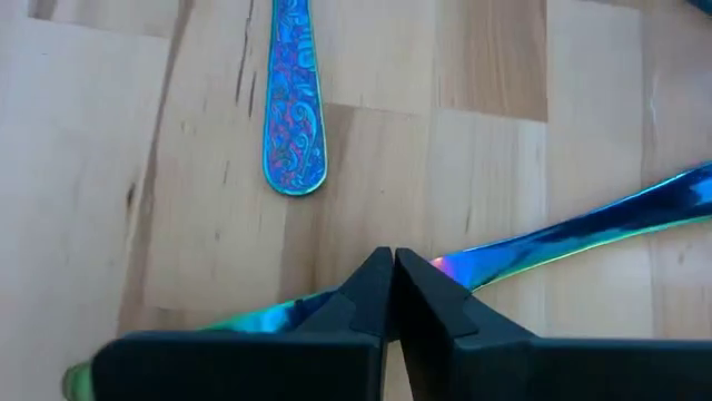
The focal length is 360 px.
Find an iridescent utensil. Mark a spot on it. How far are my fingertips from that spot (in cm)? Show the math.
Where the fingertips would meet: at (392, 267), depth ≈ 11.0 cm
Iridescent utensil: at (295, 140), depth ≈ 10.7 cm
Forward = object depth - fingertip depth = 10.7 - 11.0 = -0.3 cm
Right of the fingertips ≈ -2.9 cm
Down from the fingertips ≈ -3.8 cm
Total distance = sqrt(forward^2 + right^2 + down^2) = sqrt((-0.3)^2 + (-2.9)^2 + (-3.8)^2) = 4.8 cm
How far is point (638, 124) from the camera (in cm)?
12.2
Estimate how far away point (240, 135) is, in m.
0.107
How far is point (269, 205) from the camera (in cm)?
10.5
